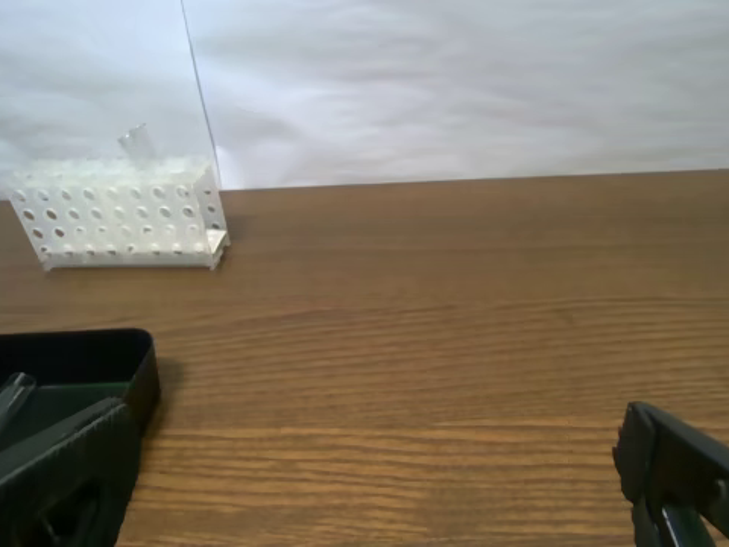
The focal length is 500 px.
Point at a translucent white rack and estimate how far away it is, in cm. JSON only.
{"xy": [110, 211], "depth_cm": 45.2}
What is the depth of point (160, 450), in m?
0.30
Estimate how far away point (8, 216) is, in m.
0.60
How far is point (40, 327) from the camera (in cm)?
41.2
